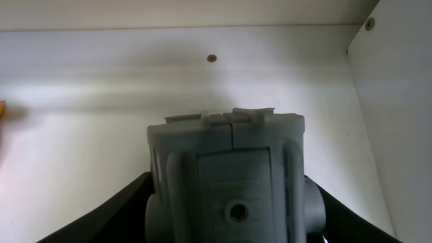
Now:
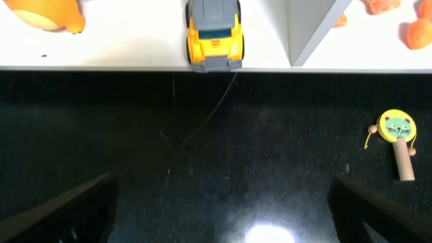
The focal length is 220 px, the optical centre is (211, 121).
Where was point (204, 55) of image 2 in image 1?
out of view
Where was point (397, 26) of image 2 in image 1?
out of view
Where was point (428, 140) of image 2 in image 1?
out of view
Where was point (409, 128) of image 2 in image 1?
out of view
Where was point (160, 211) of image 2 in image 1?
out of view
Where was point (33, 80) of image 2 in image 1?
out of view
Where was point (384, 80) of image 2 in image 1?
out of view
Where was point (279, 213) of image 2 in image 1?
out of view
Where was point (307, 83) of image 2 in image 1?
out of view
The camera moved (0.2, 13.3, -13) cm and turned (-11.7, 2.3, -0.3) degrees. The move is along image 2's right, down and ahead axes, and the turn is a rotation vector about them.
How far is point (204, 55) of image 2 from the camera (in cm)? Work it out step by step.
In image 1: out of view, so can't triangulate
Estimated depth ≈ 22.0 cm
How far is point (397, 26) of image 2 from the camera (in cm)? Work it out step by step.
In image 1: out of view, so can't triangulate
Estimated depth ≈ 26.5 cm
